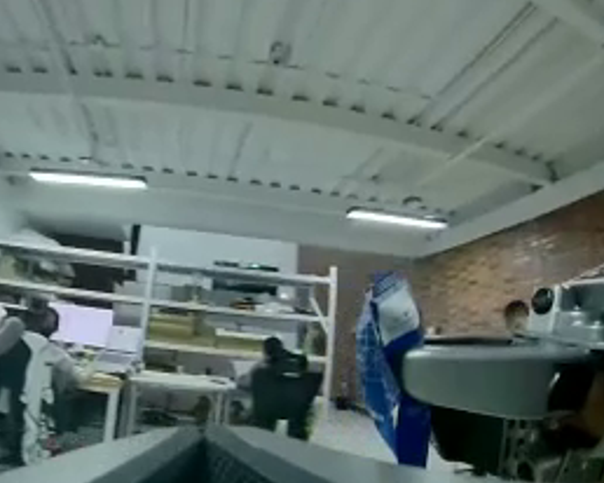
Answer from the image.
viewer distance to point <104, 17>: 2.7 m
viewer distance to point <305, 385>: 4.0 m
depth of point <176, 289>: 6.2 m
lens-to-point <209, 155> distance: 5.7 m
